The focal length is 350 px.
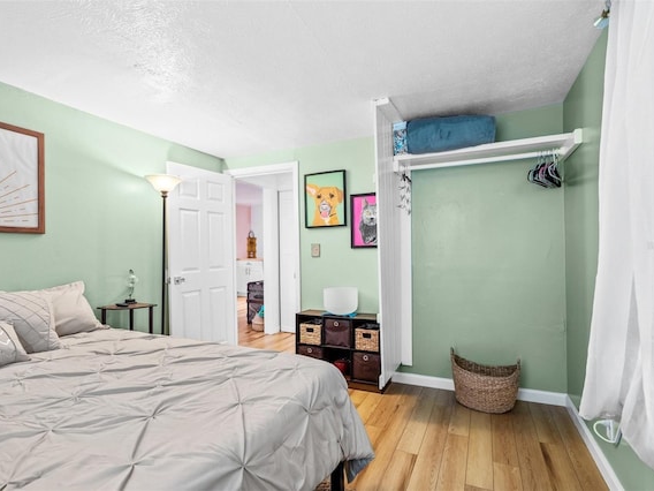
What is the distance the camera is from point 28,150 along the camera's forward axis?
7.97ft

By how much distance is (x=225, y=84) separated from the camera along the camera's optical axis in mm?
2415

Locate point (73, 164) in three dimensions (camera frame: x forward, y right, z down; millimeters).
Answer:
(2725, -2007, -642)

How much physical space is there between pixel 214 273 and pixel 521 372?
10.2 feet

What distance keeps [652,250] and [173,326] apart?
3.46 metres

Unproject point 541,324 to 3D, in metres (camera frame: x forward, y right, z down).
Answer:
(2.94, 1.78, 0.65)

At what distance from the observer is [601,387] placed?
142 cm

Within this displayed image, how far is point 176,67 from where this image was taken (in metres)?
2.17

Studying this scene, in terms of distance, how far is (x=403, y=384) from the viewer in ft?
11.1

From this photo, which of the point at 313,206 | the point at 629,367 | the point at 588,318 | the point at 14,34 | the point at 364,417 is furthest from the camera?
the point at 313,206

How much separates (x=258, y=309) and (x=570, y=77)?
15.9 ft

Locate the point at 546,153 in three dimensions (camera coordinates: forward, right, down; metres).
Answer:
(2.79, 1.72, -0.72)

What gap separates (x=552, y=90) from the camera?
2644 mm

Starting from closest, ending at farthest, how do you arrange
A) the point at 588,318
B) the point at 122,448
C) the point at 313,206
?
1. the point at 122,448
2. the point at 588,318
3. the point at 313,206

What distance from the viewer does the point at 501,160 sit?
9.79 ft

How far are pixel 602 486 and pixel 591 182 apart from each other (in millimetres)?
1674

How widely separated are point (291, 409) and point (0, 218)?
2.39 m

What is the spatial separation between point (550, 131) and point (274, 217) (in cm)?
375

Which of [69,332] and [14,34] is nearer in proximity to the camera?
[14,34]

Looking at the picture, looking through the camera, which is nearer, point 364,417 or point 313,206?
point 364,417

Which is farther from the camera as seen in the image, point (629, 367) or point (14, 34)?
point (14, 34)

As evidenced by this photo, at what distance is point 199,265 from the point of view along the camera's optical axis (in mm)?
3688

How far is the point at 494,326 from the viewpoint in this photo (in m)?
3.10
